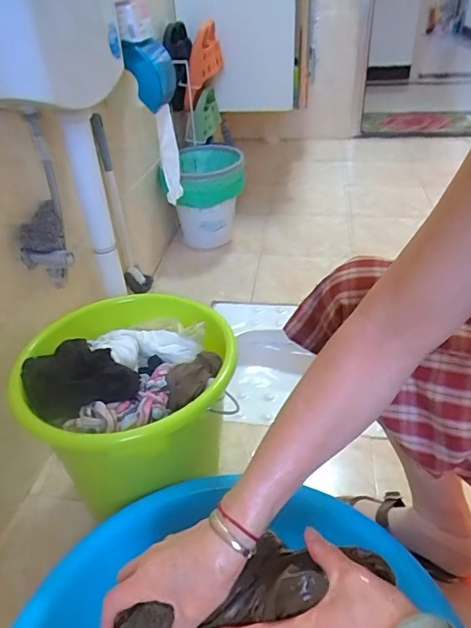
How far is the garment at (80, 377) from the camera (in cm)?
63.1
